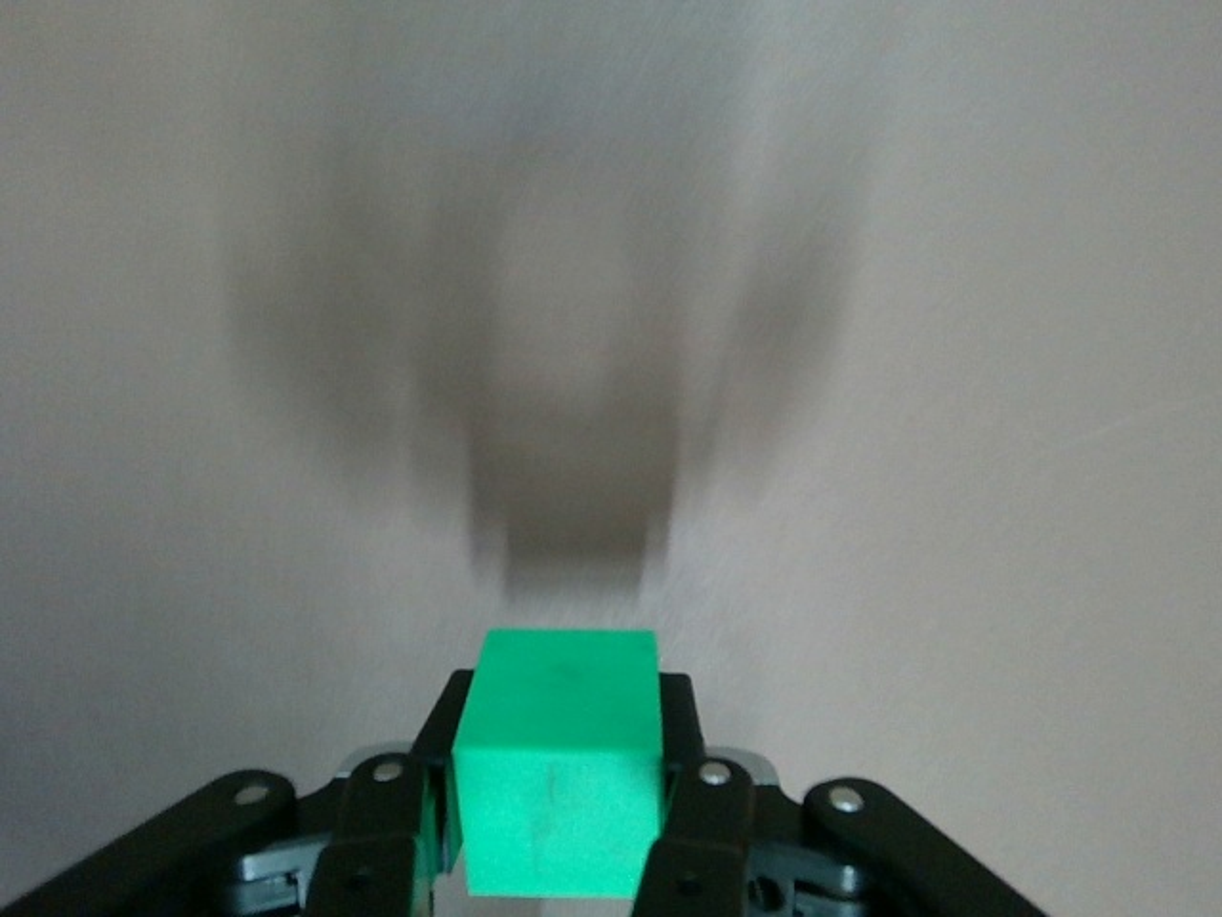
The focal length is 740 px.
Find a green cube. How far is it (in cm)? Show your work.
Location: (558, 746)
Endpoints: (455, 764), (661, 764)
Size in the image = 661 - 455 = 206 px
Real size ~ 3.3 cm
Distance = focal length * real size / size in the image = 740 * 3.3 / 206 = 11.9 cm
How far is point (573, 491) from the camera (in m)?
0.187
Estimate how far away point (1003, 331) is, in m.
0.172
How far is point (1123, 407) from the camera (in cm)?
17.8
